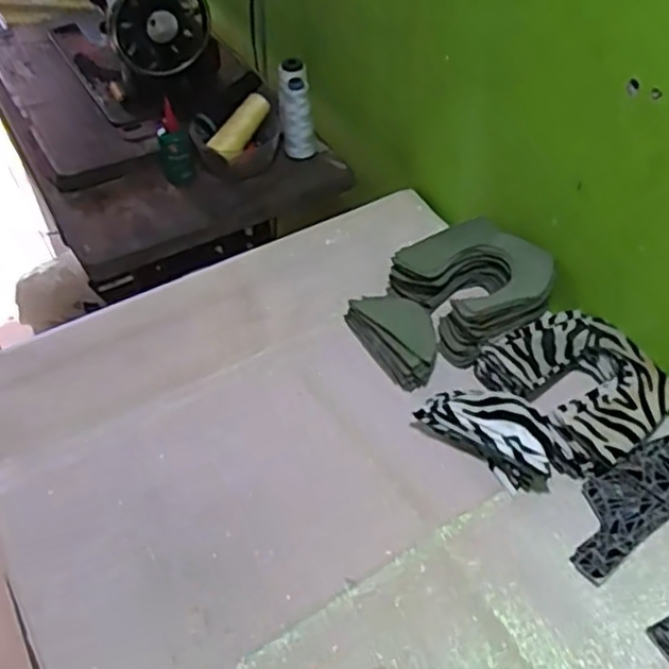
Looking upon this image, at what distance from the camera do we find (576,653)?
1.918 feet

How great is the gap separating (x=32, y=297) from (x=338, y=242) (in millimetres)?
1144

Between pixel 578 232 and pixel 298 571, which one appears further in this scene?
pixel 578 232

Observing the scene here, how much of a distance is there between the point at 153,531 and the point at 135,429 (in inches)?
4.71

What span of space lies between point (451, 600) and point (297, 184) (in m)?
0.64

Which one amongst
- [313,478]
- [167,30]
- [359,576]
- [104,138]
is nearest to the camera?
[359,576]

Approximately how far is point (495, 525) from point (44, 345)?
1.685 feet

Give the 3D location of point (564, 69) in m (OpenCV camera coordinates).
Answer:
(0.220, -0.253, 0.689)

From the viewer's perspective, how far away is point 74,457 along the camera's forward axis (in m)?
0.73

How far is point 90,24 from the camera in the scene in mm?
1386

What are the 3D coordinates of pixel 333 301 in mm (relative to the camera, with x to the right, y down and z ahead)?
(0, -39, 847)

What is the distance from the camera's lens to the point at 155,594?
0.63m

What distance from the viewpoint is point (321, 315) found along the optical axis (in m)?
0.83

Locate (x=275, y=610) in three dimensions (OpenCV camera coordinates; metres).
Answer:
(-0.049, 0.228, 0.621)

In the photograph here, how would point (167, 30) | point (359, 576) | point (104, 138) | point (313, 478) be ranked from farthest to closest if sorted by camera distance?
point (104, 138) → point (167, 30) → point (313, 478) → point (359, 576)

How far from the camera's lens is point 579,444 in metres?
0.68

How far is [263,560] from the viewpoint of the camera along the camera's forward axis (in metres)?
0.65

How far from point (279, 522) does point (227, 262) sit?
14.24 inches

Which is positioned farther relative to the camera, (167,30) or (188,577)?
(167,30)

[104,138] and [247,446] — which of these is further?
[104,138]

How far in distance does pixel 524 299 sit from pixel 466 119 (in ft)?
0.84

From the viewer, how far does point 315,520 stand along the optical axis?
0.67 meters

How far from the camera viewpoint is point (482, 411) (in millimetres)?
686
